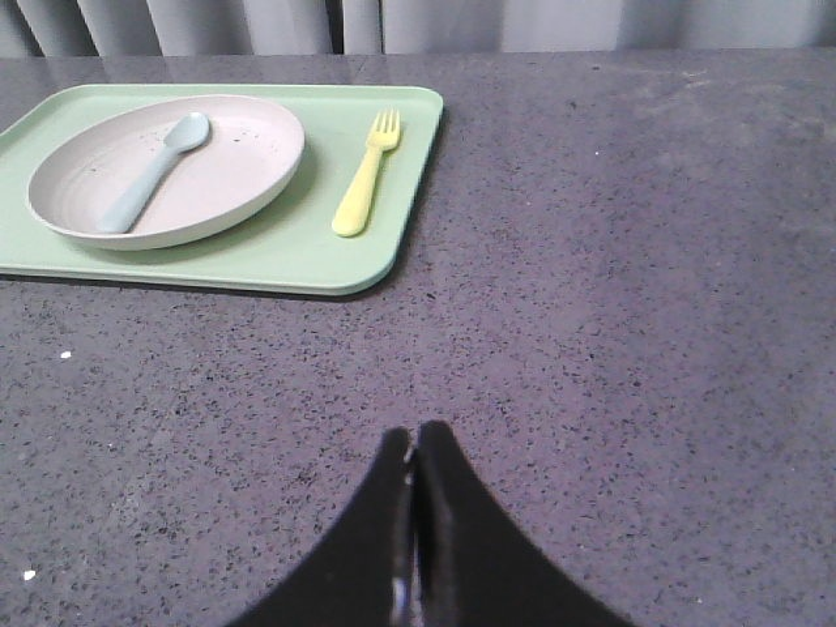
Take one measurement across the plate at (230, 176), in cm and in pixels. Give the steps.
Actual size: about 19.1 cm
Opposite edges: (29, 208), (304, 139)
Apparent size = sqrt((304 - 29)^2 + (208 - 139)^2) = 284 px
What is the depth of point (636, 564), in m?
0.26
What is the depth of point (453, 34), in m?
0.64
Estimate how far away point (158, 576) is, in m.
0.27
